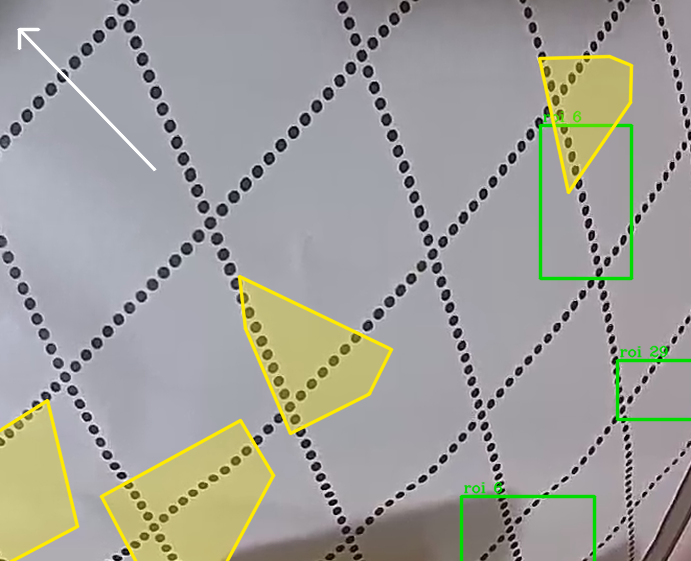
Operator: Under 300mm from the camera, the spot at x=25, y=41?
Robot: yes
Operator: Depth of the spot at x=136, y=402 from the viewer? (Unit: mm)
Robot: around 184mm
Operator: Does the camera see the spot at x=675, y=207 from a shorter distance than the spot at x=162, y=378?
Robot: no
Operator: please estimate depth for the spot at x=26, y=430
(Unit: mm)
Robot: around 179mm
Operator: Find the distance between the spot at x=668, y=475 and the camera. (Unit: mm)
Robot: around 265mm
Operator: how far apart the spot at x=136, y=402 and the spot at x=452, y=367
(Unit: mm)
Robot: around 100mm
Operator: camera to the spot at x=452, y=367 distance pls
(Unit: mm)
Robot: around 210mm
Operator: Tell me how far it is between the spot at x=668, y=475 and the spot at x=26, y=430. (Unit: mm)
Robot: around 265mm
